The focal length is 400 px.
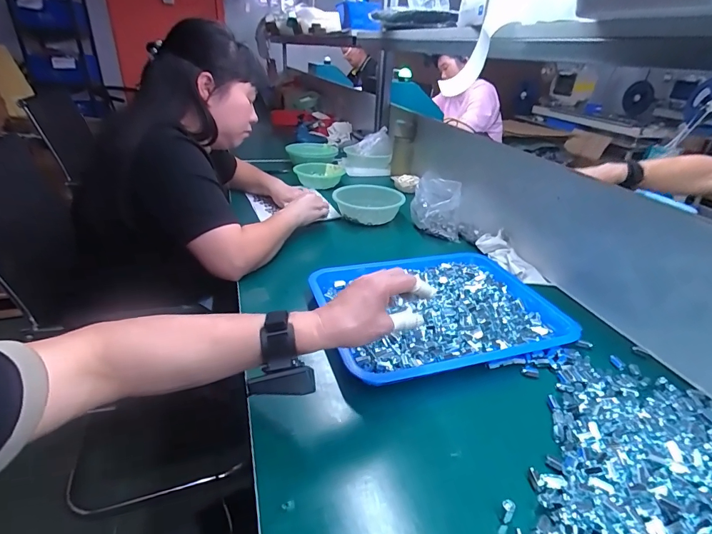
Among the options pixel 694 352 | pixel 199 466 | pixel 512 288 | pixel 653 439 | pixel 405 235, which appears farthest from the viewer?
pixel 199 466

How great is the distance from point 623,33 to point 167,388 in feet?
2.237

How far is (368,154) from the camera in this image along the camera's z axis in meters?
1.417

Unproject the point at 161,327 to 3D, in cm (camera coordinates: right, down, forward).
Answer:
(-20.0, 6.2, 41.2)

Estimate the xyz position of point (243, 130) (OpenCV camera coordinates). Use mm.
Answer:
(-261, -316, 924)

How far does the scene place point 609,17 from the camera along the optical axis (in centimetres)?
49.0

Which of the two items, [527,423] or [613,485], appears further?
[527,423]

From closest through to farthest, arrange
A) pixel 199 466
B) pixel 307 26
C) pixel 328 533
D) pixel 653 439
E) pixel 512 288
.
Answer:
1. pixel 328 533
2. pixel 653 439
3. pixel 512 288
4. pixel 199 466
5. pixel 307 26

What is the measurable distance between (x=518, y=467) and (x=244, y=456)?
0.961 metres

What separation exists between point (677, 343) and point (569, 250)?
0.240 metres

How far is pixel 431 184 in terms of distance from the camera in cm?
101.5

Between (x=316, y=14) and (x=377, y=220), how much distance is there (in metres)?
1.810

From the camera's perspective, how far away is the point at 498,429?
0.497 m

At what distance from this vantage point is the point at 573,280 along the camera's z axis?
775mm

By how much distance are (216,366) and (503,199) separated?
78.7 centimetres

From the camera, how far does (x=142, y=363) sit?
15.19 inches

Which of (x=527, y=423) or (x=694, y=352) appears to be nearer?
(x=527, y=423)

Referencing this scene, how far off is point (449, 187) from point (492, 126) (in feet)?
4.371

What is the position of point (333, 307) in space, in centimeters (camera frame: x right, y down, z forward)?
(-2.6, 4.6, 45.1)

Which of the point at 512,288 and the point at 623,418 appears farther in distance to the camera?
the point at 512,288

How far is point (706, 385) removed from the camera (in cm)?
55.7

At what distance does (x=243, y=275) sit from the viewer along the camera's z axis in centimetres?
75.8

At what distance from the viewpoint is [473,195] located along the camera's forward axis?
41.94 inches
